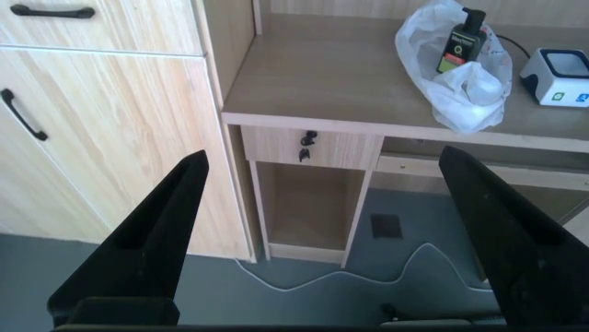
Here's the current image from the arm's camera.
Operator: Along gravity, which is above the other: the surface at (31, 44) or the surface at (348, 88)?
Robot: The surface at (31, 44).
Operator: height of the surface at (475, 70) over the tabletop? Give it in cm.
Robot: 10.0 centimeters.
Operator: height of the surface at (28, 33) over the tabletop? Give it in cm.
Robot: 12.6 centimeters.
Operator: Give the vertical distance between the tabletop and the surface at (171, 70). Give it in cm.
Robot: 8.1 centimeters.
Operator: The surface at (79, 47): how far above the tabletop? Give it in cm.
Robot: 11.1 centimeters.
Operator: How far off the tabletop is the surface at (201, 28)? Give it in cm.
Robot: 14.2 centimeters.
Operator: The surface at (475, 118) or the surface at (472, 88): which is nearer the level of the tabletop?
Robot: The surface at (475, 118).
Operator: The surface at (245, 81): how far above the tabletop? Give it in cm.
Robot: 0.0 centimeters.
